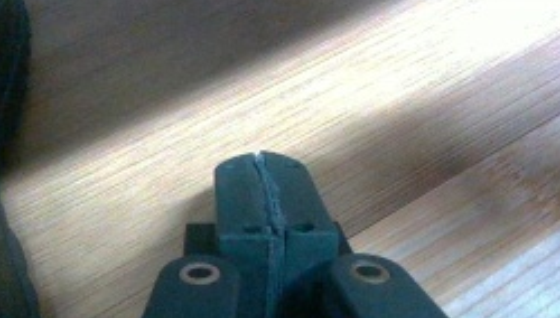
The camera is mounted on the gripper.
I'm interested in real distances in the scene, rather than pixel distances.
Distance (pixel (518, 281), pixel (32, 229)) - 11 cm.
distance camera to pixel (482, 234) - 11 cm.
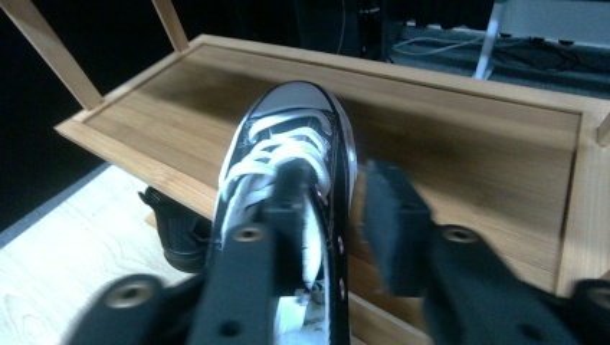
Distance (pixel (521, 115), pixel (353, 69)) - 16 cm.
distance camera to pixel (541, 273) - 16 cm.
